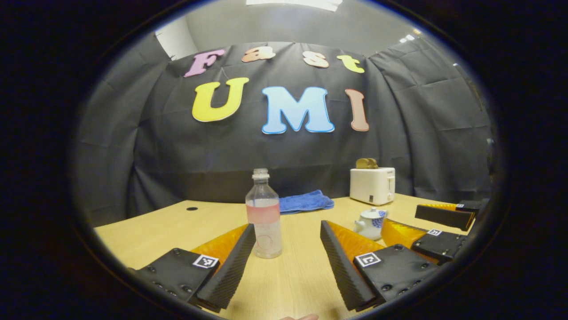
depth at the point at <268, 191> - 25 centimeters.
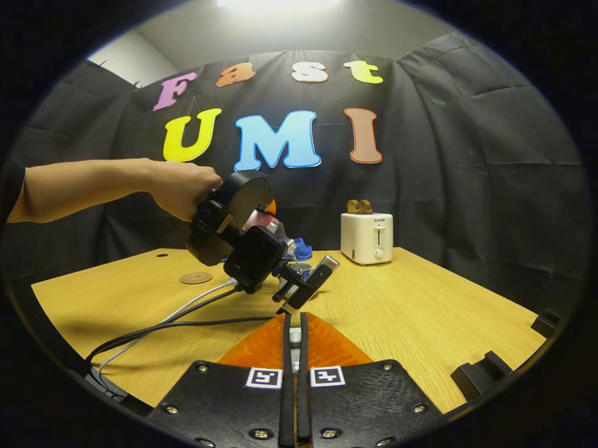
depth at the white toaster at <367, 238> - 54 centimeters.
